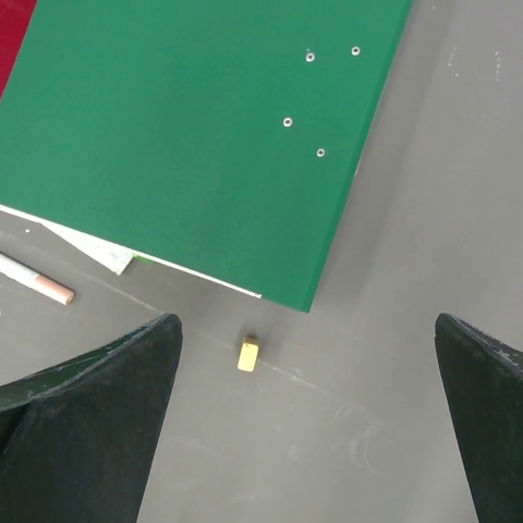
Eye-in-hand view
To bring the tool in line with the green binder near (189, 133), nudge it left.
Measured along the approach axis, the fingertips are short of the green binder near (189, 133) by 20.3 centimeters.
